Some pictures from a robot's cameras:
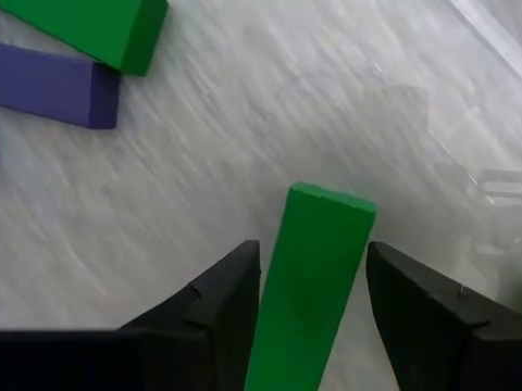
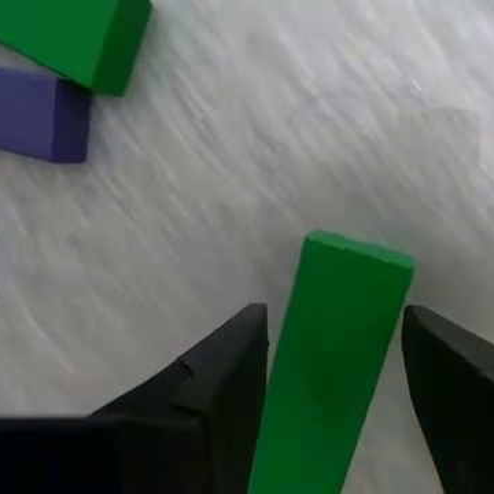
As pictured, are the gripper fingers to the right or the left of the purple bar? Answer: right
